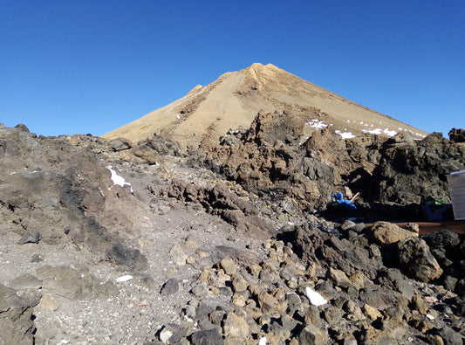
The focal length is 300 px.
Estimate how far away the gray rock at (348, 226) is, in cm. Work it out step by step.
Edge pixels: (341, 229), (353, 221)
True size ≈ 29.2 cm
Size in the image = √((353 − 341)² + (229 − 221)²) = 14 px
Distance from the camera = focal length × true size / size in the image = 300 × 29.2 / 14 = 625.7 cm
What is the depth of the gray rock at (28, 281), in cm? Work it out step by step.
Edge pixels: (10, 283), (41, 281)
True size ≈ 31.6 cm
Size in the image = √((41 − 10)² + (283 − 281)²) = 31 px
Distance from the camera = focal length × true size / size in the image = 300 × 31.6 / 31 = 305.8 cm
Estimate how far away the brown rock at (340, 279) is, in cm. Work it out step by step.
Edge pixels: (330, 267), (347, 287)
True size ≈ 38.0 cm
Size in the image = √((347 − 330)² + (287 − 267)²) = 26 px
Distance from the camera = focal length × true size / size in the image = 300 × 38.0 / 26 = 438.5 cm
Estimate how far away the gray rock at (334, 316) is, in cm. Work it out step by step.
Edge pixels: (324, 314), (342, 314)
True size ≈ 22.3 cm
Size in the image = 342 − 324 = 18 px
Distance from the camera = focal length × true size / size in the image = 300 × 22.3 / 18 = 371.7 cm
